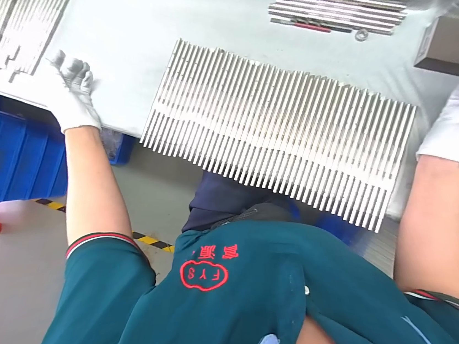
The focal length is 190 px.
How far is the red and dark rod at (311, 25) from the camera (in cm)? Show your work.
Opposite edges: (272, 18), (350, 32)
Actual size ≈ 14.3 cm
Size in the image = √((350 − 272)² + (32 − 18)²) = 79 px
Depth = focal length × actual size / size in the image = 190 × 14.3 / 79 = 34.4 cm
